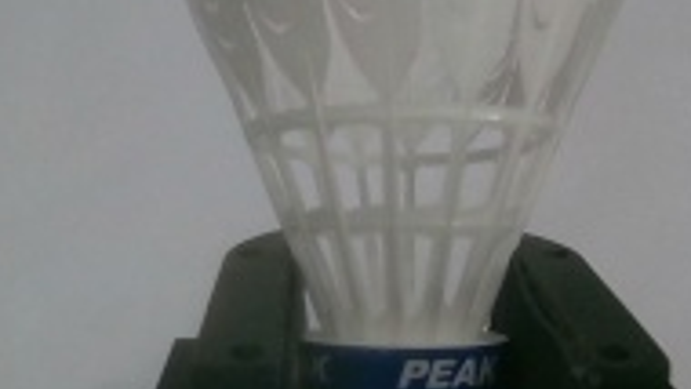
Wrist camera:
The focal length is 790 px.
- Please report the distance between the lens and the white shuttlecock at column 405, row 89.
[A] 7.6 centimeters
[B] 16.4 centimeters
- A
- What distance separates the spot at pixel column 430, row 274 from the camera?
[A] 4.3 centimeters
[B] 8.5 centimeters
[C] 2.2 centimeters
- B
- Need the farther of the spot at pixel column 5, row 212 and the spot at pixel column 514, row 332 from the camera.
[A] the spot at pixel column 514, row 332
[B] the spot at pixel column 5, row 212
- B
